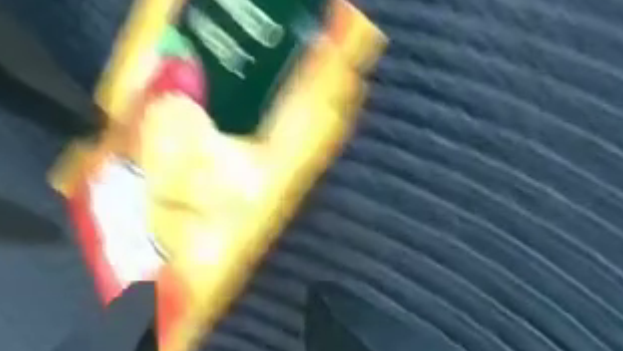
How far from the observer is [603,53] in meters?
0.109

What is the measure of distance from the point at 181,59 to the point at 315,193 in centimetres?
3.8

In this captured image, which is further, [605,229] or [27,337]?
[27,337]

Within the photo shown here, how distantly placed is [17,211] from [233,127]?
55mm

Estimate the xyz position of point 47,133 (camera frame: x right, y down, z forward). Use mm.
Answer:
(-64, -10, 151)

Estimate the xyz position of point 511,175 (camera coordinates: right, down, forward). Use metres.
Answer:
(0.032, 0.000, 0.115)

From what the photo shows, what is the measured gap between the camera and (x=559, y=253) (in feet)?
0.373

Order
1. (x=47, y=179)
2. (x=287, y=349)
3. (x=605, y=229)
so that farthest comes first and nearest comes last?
(x=47, y=179)
(x=287, y=349)
(x=605, y=229)

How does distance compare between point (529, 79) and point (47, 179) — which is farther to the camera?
point (47, 179)

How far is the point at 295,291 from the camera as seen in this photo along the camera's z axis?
131mm

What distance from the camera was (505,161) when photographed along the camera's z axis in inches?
4.54

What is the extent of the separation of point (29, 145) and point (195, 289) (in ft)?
0.211

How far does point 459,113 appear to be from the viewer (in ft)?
0.385

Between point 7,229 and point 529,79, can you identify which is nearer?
point 529,79

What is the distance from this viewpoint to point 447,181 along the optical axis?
0.390 ft

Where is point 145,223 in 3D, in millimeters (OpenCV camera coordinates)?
(-35, 10, 133)

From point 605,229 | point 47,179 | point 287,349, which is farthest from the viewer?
point 47,179

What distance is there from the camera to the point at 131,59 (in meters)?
0.139

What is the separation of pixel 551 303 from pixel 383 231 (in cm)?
2.9

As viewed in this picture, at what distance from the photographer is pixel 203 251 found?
125 mm

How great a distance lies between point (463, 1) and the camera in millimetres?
115

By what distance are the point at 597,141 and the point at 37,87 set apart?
0.110m

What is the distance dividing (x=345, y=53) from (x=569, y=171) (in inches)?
1.59
